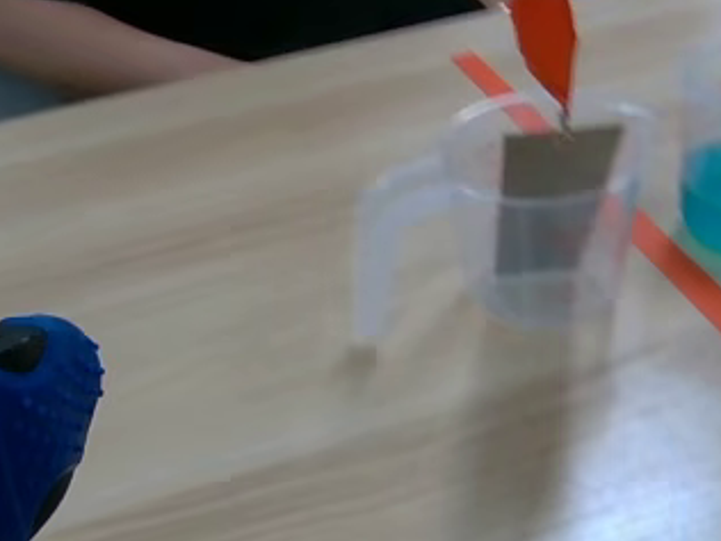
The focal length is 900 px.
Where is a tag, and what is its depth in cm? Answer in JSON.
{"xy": [546, 167], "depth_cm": 36.4}
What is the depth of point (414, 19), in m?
0.873
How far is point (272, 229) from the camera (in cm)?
51.4
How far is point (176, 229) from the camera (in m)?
0.523
